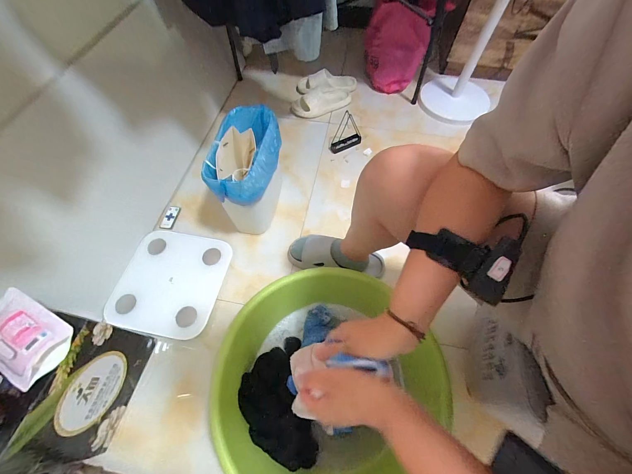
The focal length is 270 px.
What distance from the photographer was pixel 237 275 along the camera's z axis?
781 millimetres

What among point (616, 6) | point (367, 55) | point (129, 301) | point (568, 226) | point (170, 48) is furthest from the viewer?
point (367, 55)

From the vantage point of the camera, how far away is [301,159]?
1056mm

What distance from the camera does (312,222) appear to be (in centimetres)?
85.1

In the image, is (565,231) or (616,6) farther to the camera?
(565,231)

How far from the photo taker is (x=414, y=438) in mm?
246

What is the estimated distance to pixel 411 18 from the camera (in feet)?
3.283

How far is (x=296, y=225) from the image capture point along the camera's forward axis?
84.1cm

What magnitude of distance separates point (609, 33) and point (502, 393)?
54.2 cm

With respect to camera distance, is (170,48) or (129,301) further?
(170,48)

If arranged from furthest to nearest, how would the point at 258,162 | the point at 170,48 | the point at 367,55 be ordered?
the point at 367,55 → the point at 170,48 → the point at 258,162

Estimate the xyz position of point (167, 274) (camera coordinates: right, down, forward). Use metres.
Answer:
(-0.428, 0.110, 0.772)

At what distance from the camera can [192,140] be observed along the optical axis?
3.291 feet

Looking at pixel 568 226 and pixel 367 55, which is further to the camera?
pixel 367 55

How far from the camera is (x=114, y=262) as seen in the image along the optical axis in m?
0.773

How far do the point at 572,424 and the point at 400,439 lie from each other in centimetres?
25.4

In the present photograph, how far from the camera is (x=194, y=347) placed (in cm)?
70.2

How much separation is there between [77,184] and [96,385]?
488 mm

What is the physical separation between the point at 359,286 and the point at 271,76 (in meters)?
1.087

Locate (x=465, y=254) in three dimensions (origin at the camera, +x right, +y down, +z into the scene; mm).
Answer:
(164, 19, 294)

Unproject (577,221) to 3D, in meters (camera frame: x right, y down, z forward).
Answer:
(0.202, -0.012, 0.207)

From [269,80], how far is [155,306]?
1.074 metres

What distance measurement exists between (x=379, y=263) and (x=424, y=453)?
55.4 centimetres
